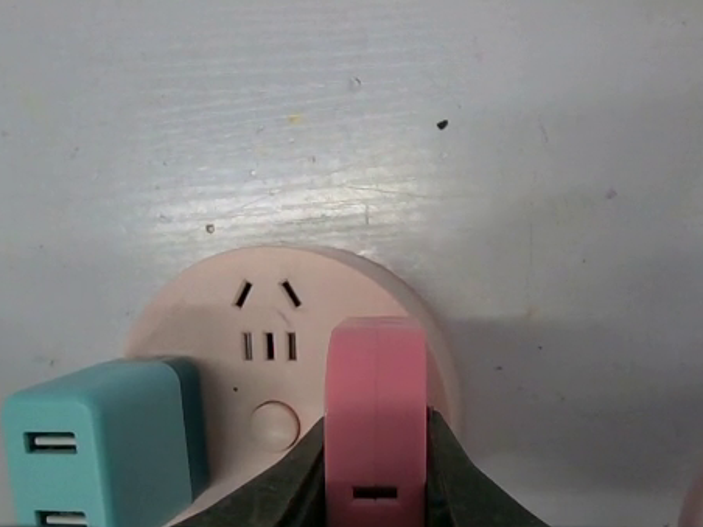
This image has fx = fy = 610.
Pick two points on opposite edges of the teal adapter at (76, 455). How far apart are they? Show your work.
Physical size ≈ 5.2 cm
Edge pixels: (8, 461), (203, 444)
Size in the image = √((203 - 8)² + (461 - 444)²) = 196 px
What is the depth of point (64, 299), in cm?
20.6
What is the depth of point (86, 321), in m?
0.206
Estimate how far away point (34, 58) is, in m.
0.195
